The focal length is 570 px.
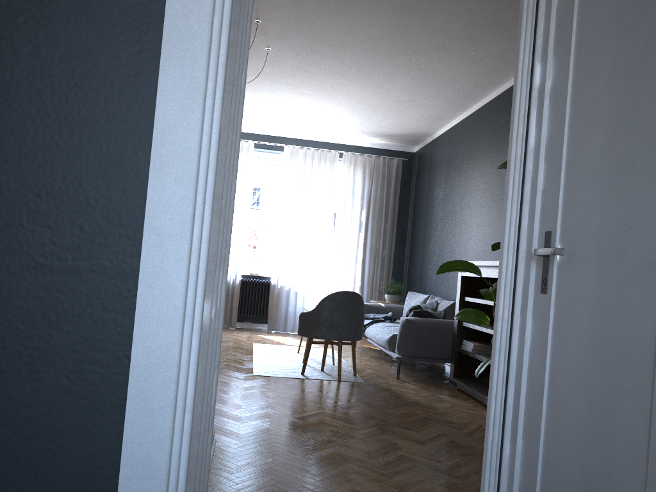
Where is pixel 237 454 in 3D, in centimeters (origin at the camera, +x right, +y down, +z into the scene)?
(-46, 102, 290)

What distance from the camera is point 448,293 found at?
269 inches

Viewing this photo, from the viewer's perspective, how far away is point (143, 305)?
0.93m

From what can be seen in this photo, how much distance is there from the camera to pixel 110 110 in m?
0.96

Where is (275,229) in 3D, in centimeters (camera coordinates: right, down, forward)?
(-78, -39, 848)

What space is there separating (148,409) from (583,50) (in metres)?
1.67

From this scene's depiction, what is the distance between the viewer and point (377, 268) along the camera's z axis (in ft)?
28.4

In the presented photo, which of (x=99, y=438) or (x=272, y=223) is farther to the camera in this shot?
(x=272, y=223)

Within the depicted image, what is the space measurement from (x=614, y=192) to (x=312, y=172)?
281 inches

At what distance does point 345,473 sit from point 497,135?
4.16 metres

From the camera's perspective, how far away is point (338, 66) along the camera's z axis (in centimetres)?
563

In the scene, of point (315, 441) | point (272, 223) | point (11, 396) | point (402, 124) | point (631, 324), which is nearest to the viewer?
point (11, 396)

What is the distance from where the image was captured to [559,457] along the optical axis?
5.66 feet

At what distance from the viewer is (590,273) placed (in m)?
1.66

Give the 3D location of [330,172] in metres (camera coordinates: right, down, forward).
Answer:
(0.03, -1.25, 8.54)

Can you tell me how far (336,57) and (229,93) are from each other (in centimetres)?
378

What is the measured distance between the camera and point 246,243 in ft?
28.8

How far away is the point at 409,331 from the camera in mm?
5367

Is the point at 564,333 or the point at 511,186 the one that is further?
the point at 511,186

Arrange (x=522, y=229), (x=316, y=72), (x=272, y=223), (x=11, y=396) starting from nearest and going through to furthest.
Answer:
(x=11, y=396) → (x=522, y=229) → (x=316, y=72) → (x=272, y=223)

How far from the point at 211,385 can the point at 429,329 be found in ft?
12.3

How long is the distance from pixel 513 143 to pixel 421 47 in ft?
10.7

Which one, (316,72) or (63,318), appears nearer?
(63,318)
